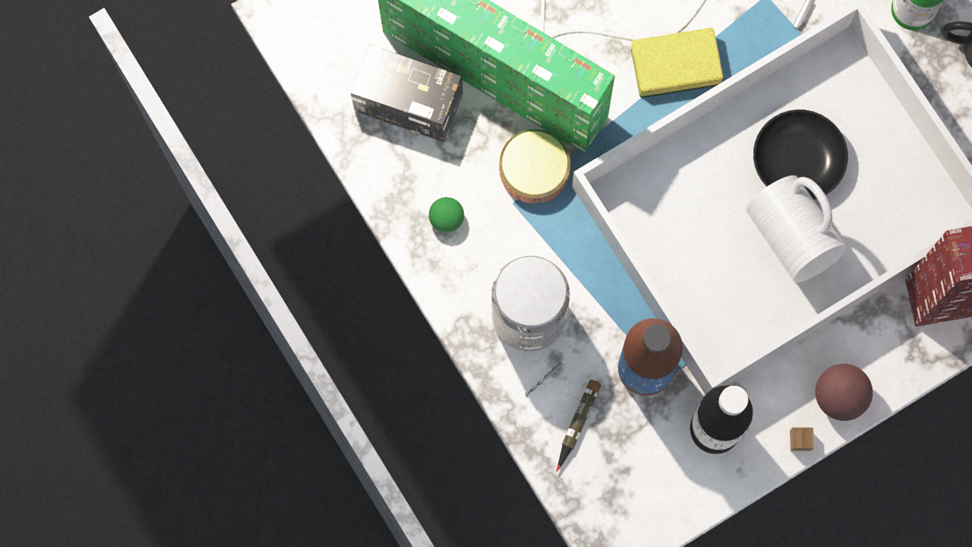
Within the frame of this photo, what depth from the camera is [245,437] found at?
11.802 feet

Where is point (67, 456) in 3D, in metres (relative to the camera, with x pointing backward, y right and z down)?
(-3.593, -0.623, 0.273)

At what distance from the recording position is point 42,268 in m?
3.650

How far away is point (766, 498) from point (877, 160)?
82.1cm

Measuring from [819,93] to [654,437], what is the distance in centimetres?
46.6

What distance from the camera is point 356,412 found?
3.604 metres

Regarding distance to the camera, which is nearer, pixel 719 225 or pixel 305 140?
pixel 719 225

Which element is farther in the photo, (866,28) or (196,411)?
(196,411)

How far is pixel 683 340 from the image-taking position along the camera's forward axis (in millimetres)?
2787

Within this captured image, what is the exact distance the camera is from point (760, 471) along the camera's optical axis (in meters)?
2.834

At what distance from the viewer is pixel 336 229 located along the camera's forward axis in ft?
12.008

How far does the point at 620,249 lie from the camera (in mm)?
2829

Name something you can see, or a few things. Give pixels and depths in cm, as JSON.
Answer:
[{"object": "bottle", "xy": [649, 356], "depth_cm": 268.2}, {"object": "sponge", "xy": [676, 62], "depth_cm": 289.9}]

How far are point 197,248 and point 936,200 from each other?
48.82 inches

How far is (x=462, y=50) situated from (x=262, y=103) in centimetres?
95.2

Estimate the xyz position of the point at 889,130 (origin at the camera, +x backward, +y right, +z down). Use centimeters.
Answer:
(-291.1, 48.6, -17.2)

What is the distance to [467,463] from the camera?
358.8cm

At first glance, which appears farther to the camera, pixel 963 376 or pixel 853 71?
pixel 963 376
